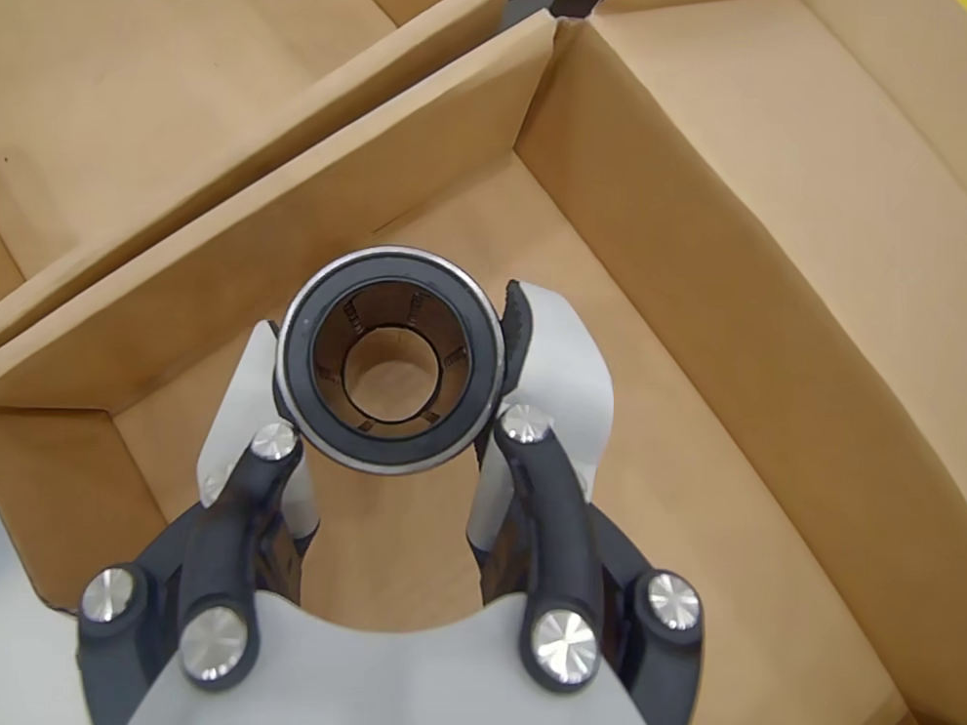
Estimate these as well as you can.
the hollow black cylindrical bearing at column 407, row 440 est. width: 5 centimeters.
